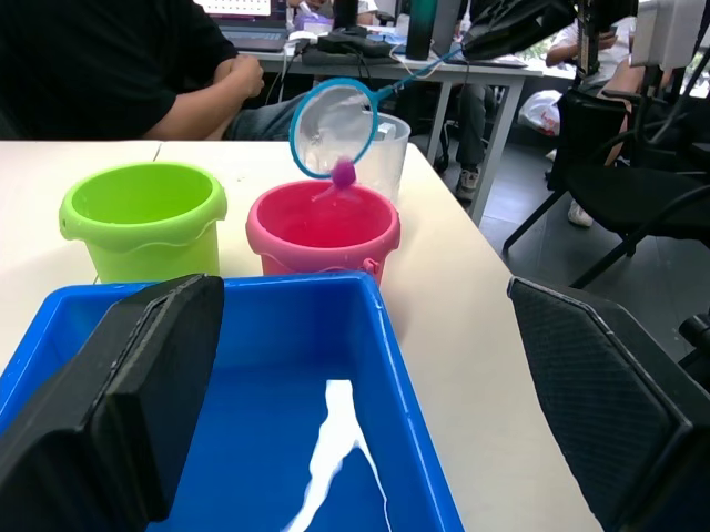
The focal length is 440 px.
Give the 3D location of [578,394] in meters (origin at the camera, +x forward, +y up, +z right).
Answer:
(0.075, -0.022, 0.039)

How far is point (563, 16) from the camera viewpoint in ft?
0.94

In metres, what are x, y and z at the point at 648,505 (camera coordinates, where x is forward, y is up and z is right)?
(0.062, -0.035, 0.042)

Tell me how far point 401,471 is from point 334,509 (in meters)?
0.05

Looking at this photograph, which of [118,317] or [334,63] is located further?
[334,63]

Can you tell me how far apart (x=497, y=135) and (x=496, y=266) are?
956mm

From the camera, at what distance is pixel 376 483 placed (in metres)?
0.22

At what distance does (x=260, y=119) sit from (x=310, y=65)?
22.9 cm

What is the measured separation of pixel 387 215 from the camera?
320mm

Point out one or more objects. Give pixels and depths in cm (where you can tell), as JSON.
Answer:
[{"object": "pink fish", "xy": [345, 171], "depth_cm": 33.4}, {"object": "seated person", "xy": [111, 65]}]

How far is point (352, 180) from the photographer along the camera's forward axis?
0.34 m

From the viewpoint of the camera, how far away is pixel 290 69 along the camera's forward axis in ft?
3.40

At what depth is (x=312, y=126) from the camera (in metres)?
0.32

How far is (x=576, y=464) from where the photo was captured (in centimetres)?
7.6

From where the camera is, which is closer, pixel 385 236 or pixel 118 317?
pixel 118 317

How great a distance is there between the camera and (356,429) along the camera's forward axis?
25.0 centimetres

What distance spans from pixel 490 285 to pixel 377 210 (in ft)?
0.47

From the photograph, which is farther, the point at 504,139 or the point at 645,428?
the point at 504,139
